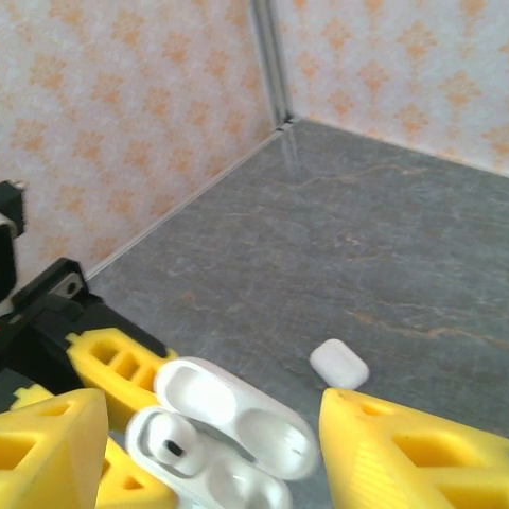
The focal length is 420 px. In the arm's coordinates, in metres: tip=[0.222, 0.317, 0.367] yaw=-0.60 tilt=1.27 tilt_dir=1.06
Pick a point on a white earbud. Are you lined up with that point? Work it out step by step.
White earbud: at (176, 445)
Where the gripper would land if lowered straight down: (270, 492)
Error right in the image ≈ -0.026 m
Error up in the image ≈ 0.009 m
Image right, in the arm's axes = (cos(yaw), sin(yaw)) = (cos(-0.60), sin(-0.60)) = (0.825, -0.565)
Image up, in the arm's axes = (-sin(yaw), cos(yaw)) = (0.565, 0.825)
Move = error right × image right + error up × image up = -0.026 × (0.825, -0.565) + 0.009 × (0.565, 0.825) = (-0.016, 0.022) m
New position = tip + move = (0.222, 0.317) + (-0.016, 0.022) = (0.206, 0.339) m
Distance to move = √((-0.016)² + 0.022²) = 0.027 m
Lined up (within 0.02 m)? 0.027 ≥ 0.02, so no
